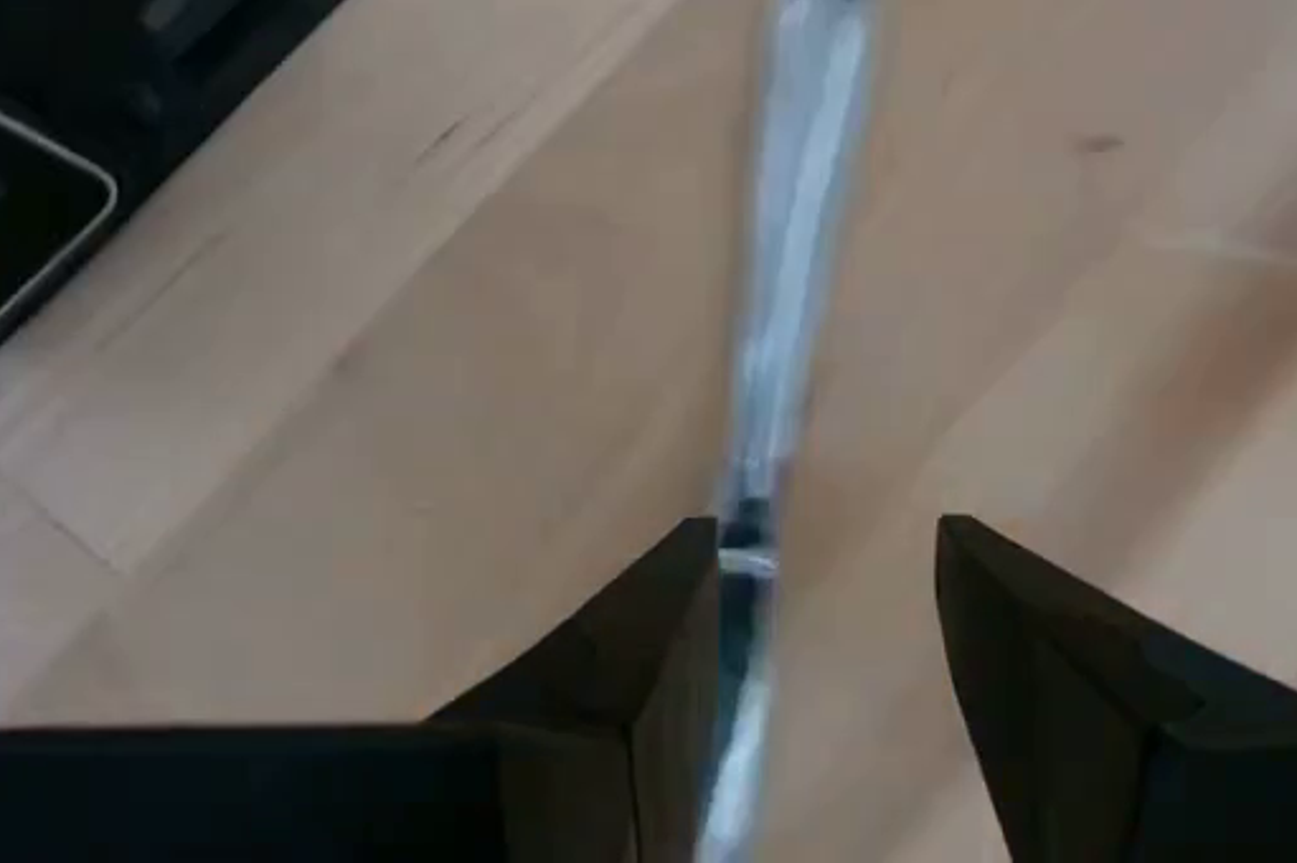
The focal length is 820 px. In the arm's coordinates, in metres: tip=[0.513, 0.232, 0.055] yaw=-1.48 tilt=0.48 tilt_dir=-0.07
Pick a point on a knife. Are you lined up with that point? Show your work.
Knife: at (777, 283)
Spot straight below the gripper: (777, 538)
Offset right in the picture ≈ -0.001 m
Offset up in the picture ≈ 0.049 m
Picture right, in the arm's axes = (cos(yaw), sin(yaw)) = (cos(-1.48), sin(-1.48)) = (0.091, -0.996)
Picture up, in the arm's axes = (-sin(yaw), cos(yaw)) = (0.996, 0.091)
Move = offset right · picture right + offset up · picture up = -0.001 · (0.091, -0.996) + 0.049 · (0.996, 0.091) = (0.049, 0.005) m
Goal = tip + move = (0.513, 0.232) + (0.049, 0.005) = (0.562, 0.237) m
Distance to move = √(0.049² + 0.005²) = 0.049 m
Lined up (within 0.02 m)? 0.049 ≥ 0.02, so no
